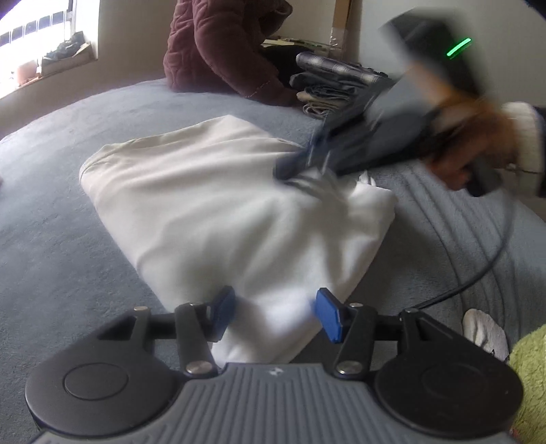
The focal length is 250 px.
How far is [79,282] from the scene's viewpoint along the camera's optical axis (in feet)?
0.558

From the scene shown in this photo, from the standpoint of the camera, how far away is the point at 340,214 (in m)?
0.213

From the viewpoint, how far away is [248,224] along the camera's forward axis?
0.189 metres

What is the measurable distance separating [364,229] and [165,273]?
0.164 metres

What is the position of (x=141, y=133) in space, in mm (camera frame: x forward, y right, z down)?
(398, -261, -180)

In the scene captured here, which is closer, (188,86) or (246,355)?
(246,355)

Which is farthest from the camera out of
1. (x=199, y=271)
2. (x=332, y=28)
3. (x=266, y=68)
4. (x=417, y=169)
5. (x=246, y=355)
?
(x=332, y=28)

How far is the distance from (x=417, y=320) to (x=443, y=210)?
0.327 meters

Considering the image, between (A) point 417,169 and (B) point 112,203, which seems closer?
(B) point 112,203

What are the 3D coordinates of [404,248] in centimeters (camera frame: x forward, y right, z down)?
(25.6, 13.9, 2.2)

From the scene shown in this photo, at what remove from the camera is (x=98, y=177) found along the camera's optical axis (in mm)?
195

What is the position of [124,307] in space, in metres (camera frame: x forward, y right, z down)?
(0.165, -0.124, 0.063)

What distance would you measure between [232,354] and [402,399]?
0.361 ft

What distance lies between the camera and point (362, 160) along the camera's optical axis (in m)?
0.154

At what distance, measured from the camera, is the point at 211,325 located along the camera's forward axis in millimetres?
96

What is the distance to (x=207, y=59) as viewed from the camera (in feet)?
1.724

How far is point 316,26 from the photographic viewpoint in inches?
51.09

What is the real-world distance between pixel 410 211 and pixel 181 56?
74.2 cm

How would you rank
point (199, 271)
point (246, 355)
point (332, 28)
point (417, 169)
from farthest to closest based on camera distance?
point (332, 28) > point (417, 169) > point (199, 271) > point (246, 355)

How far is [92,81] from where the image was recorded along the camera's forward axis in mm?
1001

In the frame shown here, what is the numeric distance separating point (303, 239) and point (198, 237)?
0.257 feet

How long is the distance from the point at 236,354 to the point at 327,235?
0.112 metres

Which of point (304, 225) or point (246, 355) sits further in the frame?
point (304, 225)
